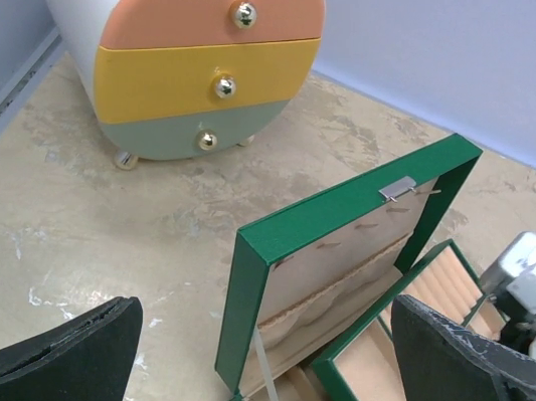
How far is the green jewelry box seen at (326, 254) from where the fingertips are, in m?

0.181

